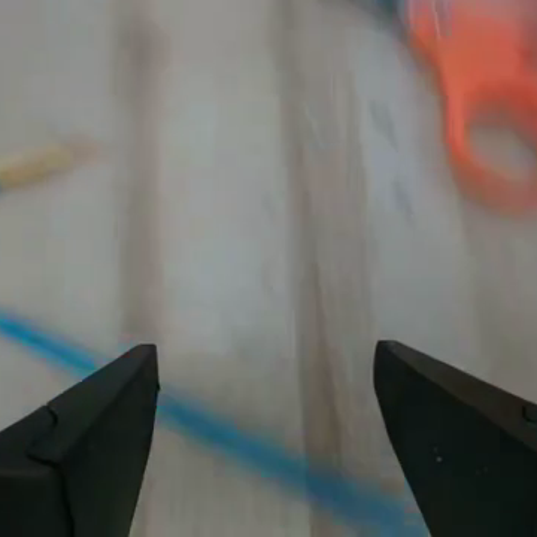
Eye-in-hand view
Query: Which edge should a side-to-side scan start from, left or right, if the thin blue brush at [370, 509] is meant to come ahead of the blue-handled brush at [29, 169]?
Result: right
Query: If this photo were rotated a quarter turn counterclockwise, would the blue-handled brush at [29, 169] end up above or below the thin blue brush at [370, 509]?
Result: below
